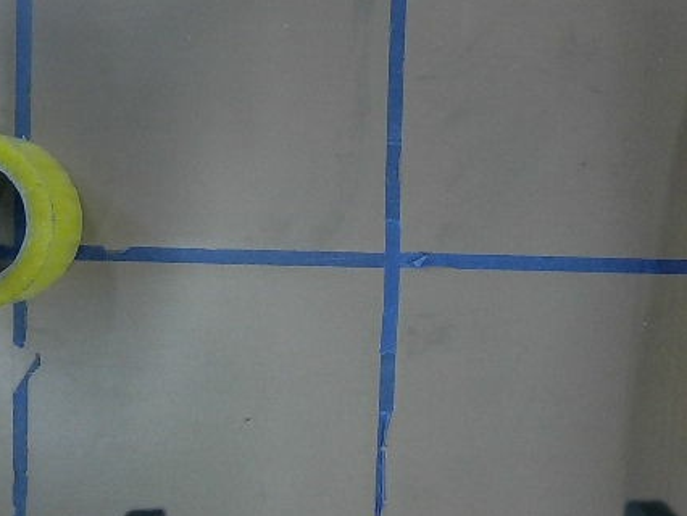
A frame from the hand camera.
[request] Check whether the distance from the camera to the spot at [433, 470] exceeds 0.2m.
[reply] Yes.
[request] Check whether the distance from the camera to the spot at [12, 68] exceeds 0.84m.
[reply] No.
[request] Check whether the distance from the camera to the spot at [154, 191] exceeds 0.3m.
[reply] Yes.
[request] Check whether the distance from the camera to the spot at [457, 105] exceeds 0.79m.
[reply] No.
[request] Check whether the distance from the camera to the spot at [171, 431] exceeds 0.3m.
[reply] Yes.
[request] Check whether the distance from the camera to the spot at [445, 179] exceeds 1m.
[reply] No.
